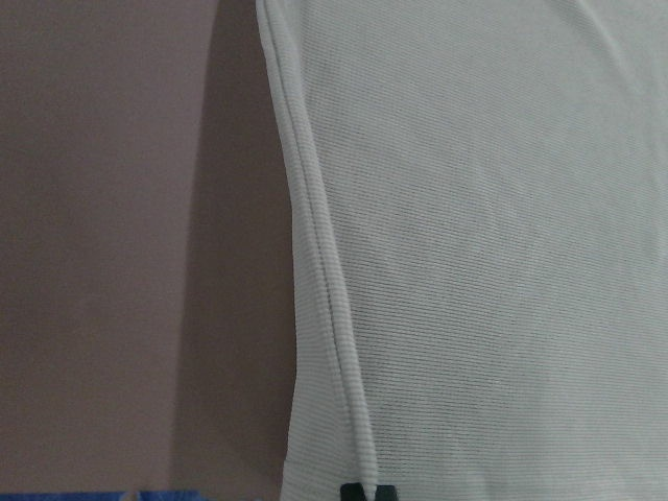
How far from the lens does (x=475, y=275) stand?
0.270 meters

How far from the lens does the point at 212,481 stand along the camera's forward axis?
0.219 meters

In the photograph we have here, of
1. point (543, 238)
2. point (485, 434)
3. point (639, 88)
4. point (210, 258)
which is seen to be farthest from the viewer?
point (639, 88)

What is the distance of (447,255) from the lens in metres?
0.264

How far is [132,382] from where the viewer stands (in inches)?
8.36

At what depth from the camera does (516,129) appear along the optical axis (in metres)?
0.310

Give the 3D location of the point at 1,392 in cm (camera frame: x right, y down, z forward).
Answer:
(-13.4, 5.6, 19.5)

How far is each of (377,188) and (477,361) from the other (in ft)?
0.350

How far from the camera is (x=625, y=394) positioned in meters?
0.308

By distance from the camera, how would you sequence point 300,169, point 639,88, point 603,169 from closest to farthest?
point 300,169 → point 603,169 → point 639,88

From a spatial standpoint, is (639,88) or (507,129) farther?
(639,88)

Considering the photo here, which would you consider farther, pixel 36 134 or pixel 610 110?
pixel 610 110

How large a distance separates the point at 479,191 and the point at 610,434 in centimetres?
17.0

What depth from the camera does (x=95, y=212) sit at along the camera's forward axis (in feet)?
0.707

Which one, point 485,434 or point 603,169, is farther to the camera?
point 603,169

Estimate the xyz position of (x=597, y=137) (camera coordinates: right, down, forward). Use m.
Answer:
(0.186, -0.082, 0.342)

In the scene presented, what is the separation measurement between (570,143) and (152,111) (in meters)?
0.266

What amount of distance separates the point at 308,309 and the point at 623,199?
0.884 ft

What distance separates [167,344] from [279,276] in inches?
2.42

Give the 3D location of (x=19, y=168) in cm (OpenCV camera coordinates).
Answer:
(-13.5, -3.6, 20.7)

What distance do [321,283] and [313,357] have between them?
2.8 cm

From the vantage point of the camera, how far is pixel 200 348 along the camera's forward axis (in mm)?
225

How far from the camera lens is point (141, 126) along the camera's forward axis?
22.6 cm
